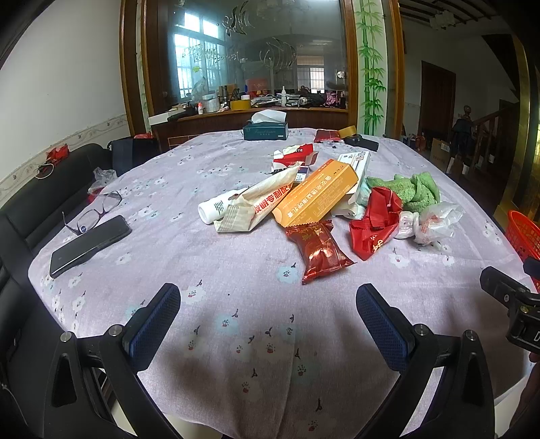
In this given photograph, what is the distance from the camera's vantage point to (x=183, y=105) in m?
1.080

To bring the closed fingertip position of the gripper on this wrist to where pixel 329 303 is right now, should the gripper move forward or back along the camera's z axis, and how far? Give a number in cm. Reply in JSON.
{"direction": "forward", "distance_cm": 3.2}

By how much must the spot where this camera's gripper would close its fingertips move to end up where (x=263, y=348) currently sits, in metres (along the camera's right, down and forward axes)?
(-0.003, 0.055, 0.000)

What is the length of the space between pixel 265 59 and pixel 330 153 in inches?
33.80

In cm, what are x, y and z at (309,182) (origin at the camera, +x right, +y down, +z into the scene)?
(5.0, -5.1, 24.8)

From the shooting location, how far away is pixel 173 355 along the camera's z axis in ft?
0.404

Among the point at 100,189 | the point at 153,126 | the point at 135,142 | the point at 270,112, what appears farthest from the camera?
the point at 153,126

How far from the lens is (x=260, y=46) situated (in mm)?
856

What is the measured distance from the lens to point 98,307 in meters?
0.154

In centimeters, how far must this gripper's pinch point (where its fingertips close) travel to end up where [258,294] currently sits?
5.4

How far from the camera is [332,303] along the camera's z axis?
0.532 feet

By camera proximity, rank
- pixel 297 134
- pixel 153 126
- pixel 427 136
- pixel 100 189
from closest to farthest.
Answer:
1. pixel 297 134
2. pixel 100 189
3. pixel 153 126
4. pixel 427 136

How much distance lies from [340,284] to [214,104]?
1.189m

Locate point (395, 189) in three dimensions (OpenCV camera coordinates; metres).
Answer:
(0.159, -0.043, 0.222)

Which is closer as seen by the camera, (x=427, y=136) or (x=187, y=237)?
(x=187, y=237)

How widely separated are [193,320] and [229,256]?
0.084 metres

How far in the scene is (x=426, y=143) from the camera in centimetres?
325.6

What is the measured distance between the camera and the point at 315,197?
225mm

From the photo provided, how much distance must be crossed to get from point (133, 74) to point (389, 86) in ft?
5.572

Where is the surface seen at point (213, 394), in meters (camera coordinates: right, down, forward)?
(-0.037, 0.113, 0.100)

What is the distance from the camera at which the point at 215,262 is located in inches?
8.41

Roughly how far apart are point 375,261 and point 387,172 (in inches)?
11.77

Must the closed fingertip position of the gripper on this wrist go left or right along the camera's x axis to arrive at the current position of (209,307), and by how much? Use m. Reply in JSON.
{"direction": "left", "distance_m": 0.052}

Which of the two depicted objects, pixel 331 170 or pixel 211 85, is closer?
pixel 331 170

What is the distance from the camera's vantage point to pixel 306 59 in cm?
85.7

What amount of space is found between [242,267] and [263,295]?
0.139 feet
